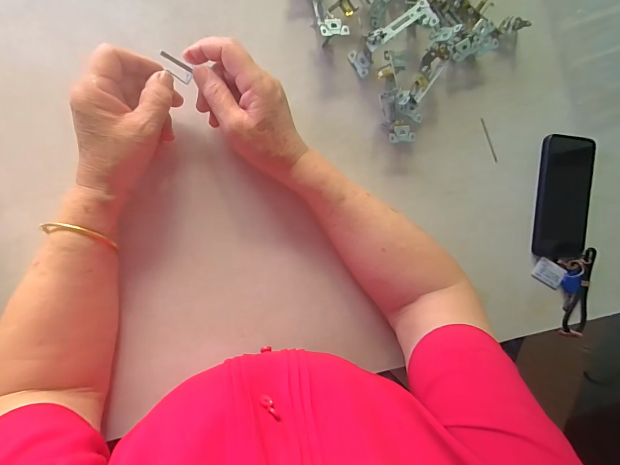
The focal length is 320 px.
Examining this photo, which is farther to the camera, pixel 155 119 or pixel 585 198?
pixel 585 198

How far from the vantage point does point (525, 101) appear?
44.4 cm

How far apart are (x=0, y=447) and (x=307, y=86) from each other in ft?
1.420

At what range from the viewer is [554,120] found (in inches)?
17.79

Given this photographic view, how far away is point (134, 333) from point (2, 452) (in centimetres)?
14.3

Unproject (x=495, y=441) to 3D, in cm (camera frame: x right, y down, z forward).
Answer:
(13.1, 14.8, 22.5)

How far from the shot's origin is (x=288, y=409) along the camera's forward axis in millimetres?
265

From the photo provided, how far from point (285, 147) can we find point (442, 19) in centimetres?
26.8

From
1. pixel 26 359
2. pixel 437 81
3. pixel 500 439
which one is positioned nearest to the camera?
pixel 500 439

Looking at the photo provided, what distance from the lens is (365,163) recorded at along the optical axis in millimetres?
407

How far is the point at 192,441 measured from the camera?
225mm

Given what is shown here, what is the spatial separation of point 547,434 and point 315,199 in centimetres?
26.8

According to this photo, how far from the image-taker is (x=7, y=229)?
331 mm

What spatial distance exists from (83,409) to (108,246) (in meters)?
0.157

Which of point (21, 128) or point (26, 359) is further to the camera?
point (21, 128)

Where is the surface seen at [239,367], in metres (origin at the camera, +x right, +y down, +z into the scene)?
(-0.066, 0.125, 0.290)

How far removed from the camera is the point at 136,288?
35.5 centimetres

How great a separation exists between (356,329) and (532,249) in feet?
0.906

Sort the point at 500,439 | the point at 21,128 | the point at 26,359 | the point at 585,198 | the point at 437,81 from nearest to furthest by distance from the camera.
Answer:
the point at 500,439 < the point at 26,359 < the point at 21,128 < the point at 437,81 < the point at 585,198

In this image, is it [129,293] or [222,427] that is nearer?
[222,427]

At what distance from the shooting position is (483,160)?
0.444 meters

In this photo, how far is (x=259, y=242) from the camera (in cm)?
38.3

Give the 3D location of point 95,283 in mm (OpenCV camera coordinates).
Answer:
(-209, 50, 305)
